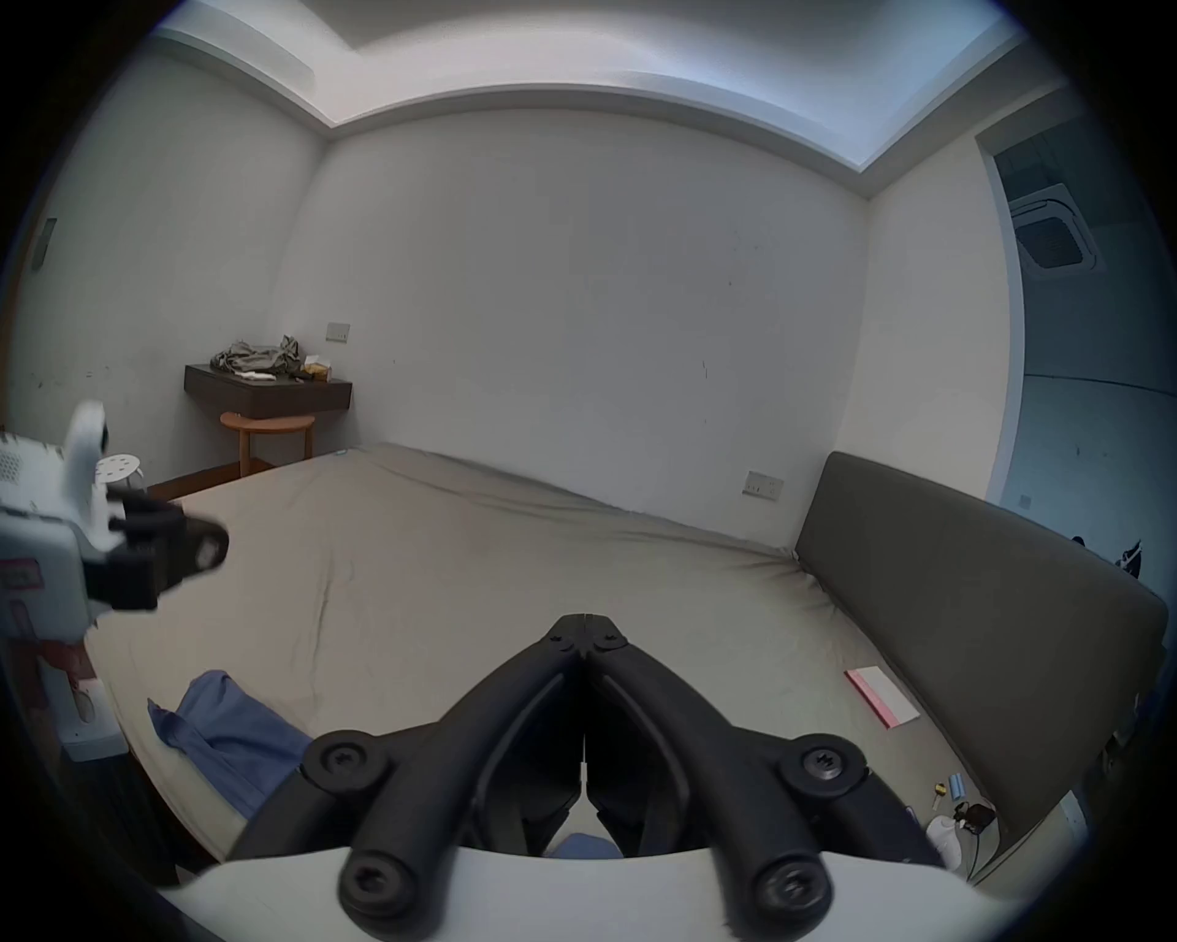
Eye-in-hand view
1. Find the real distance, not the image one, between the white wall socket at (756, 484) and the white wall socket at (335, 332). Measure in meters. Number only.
2.199
